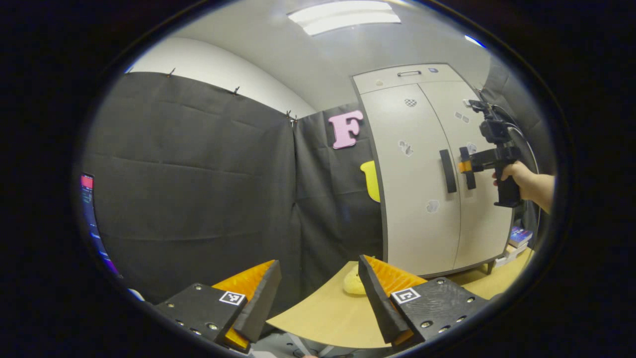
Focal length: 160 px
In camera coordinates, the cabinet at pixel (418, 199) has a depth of 429 mm.
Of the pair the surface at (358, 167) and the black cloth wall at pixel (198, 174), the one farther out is the surface at (358, 167).
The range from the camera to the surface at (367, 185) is 1014 mm.
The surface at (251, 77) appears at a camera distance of 1416 mm.
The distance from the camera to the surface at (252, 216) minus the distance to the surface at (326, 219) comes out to -274 mm.
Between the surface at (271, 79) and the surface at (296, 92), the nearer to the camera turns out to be the surface at (271, 79).
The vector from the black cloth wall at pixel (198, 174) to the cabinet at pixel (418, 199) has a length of 937 mm.
